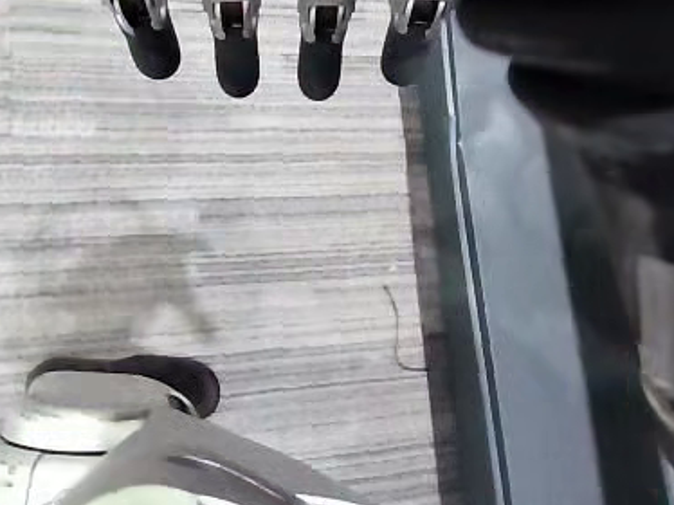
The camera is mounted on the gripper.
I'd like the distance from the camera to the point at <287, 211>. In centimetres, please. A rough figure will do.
63 centimetres, roughly.
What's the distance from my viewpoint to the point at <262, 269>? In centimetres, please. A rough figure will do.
About 62 centimetres from the camera.
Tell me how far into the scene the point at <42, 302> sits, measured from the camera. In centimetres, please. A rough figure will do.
55 centimetres.
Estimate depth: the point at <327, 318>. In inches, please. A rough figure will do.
25 inches from the camera.
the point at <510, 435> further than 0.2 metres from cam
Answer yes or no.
Yes
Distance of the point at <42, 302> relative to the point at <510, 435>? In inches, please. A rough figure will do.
Around 19 inches.
